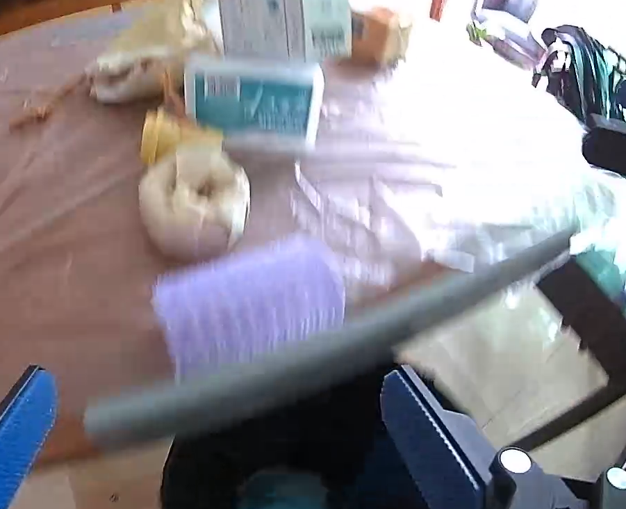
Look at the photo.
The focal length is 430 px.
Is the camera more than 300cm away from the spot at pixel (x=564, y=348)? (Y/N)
N
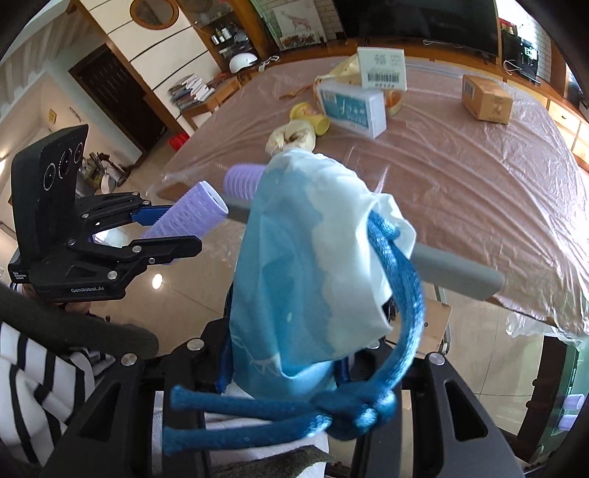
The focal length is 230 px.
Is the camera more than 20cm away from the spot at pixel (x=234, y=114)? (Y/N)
Y
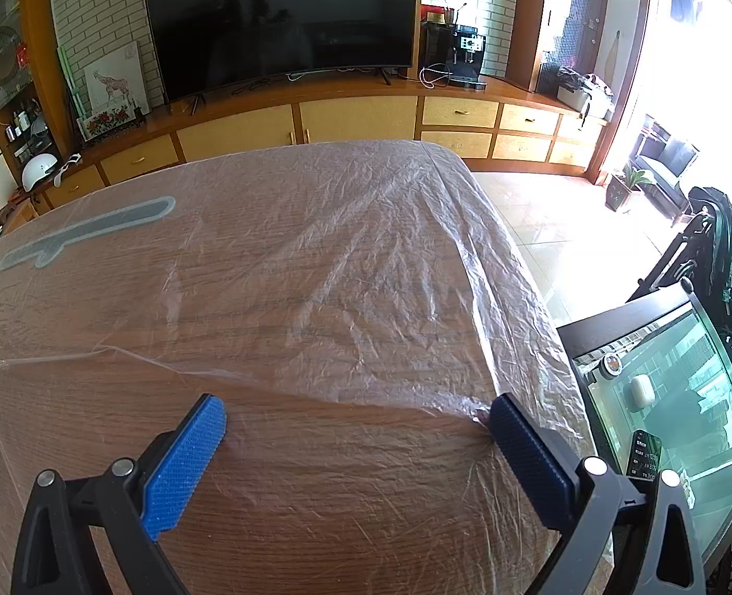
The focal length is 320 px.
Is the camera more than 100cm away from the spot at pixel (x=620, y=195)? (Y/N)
Y
